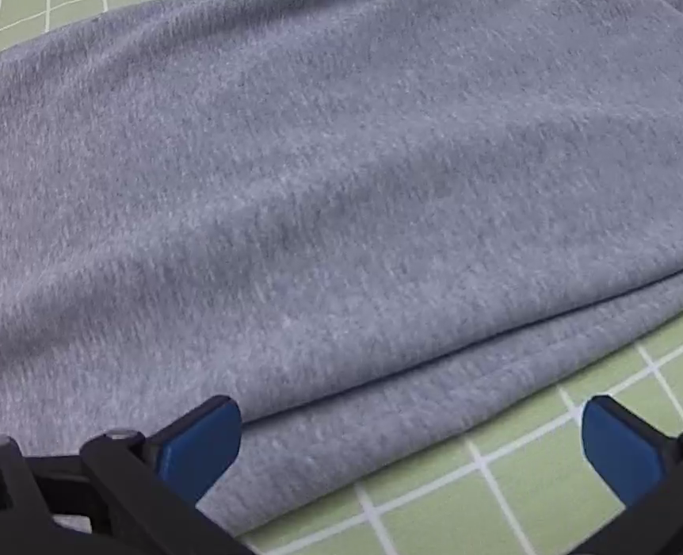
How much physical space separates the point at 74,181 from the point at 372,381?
0.484 feet

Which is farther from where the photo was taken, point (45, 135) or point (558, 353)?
point (45, 135)

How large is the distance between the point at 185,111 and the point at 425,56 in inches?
4.55

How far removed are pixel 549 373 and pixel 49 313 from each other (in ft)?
0.560

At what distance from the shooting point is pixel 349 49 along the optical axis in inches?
10.30

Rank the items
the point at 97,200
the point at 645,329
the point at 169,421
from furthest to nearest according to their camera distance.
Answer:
the point at 97,200 → the point at 645,329 → the point at 169,421

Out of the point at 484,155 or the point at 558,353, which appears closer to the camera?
the point at 558,353

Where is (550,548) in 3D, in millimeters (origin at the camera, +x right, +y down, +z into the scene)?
(62, 84, 161)

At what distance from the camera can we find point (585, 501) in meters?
0.168

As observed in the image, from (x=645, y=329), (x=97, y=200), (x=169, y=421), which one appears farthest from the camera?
(x=97, y=200)

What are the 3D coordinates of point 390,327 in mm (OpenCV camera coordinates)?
(15, 16, 188)

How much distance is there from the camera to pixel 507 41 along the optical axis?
273 mm

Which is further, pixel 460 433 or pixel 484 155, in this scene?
pixel 484 155

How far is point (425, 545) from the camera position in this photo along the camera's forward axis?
0.163 m

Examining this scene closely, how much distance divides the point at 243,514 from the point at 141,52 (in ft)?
0.693

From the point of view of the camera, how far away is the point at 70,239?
0.214m

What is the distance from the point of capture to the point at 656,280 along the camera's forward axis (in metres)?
0.206

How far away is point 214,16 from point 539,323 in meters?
0.207

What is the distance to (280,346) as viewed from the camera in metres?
0.187

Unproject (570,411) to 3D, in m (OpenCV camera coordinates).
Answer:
(0.076, 0.046, 0.184)

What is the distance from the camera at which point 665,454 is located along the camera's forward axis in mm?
83

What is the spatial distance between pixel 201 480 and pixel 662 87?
0.285 metres

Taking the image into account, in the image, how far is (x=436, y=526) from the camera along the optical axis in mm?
166
